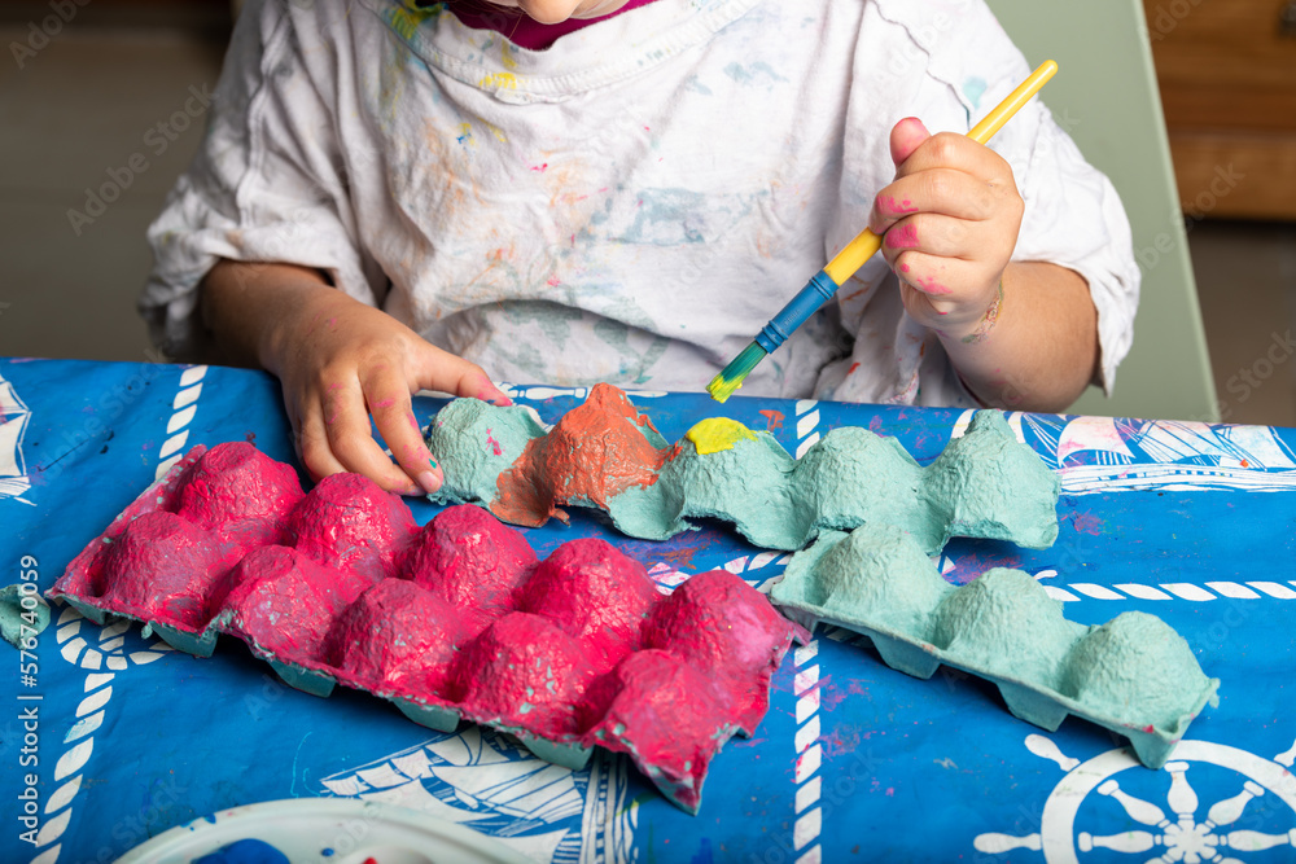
Prompt: Based on this photo, what's the distance between the teal egg carton near (739, 478) and the paintbrush near (852, 257) in millimeters? Digits only.
Response: 89

Prompt: Based on this photo, what's the distance between pixel (1132, 584) and pixel (388, 411) in millimeters? Digits only.
Response: 268

Prompt: Based on this photo, what's the distance between pixel (463, 43) and pixel (506, 84) in millimeters? Digits only.
Response: 25

Prompt: What's the range from the camera to pixel (388, 411) in millimeters? Digits only.
Response: 571

Prompt: camera distance: the teal egg carton near (739, 478) less than pixel (463, 43)? Yes or no?
Response: Yes.

Prompt: More than 800 mm between the camera and pixel (506, 84)? Yes or no?
Response: No.

Prompt: From where this photo was taken, how far away is the paintbrush in millimeters? Digits only.
Response: 546

